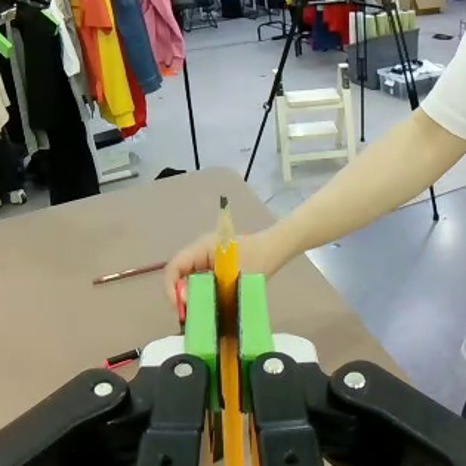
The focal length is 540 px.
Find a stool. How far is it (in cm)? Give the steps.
Position in the image: (330, 98)
Opposite edges: (276, 126), (353, 119)
Size in the image = √((353 - 276)² + (126 - 119)²) = 77 px
True size ≈ 44.7 cm
Distance from the camera = focal length · true size / size in the image = 540 · 44.7 / 77 = 313.5 cm
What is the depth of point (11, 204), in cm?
317.7
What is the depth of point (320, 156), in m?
3.038
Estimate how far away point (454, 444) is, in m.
0.080
